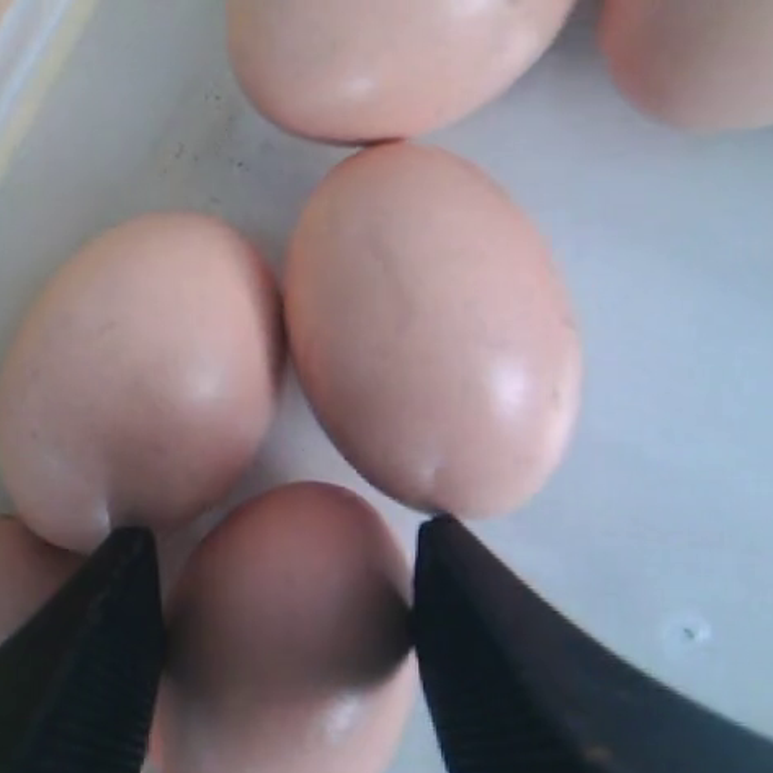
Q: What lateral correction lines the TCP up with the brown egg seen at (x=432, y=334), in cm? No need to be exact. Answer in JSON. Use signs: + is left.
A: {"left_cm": -2}
